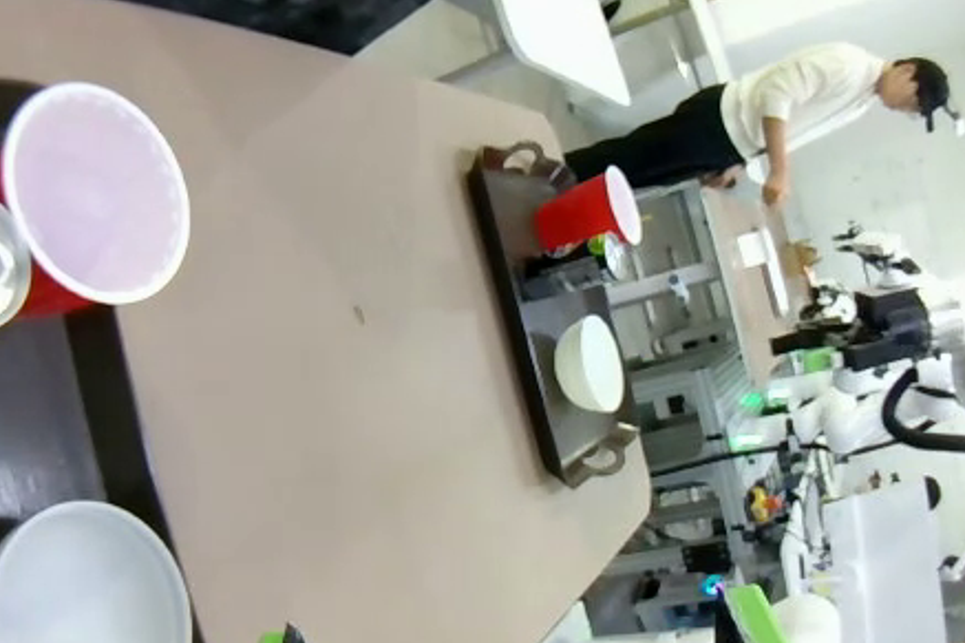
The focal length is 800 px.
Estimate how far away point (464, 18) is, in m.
3.090
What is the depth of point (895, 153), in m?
4.250
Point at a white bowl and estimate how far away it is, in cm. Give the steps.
Position in the image: (588, 352)
Endpoints: (582, 318), (595, 410)
Size in the image = √((595 - 582)² + (410 - 318)²) = 93 px
True size ≈ 10.3 cm
Distance = focal length × true size / size in the image = 800 × 10.3 / 93 = 88.6 cm
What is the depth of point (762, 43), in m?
4.113
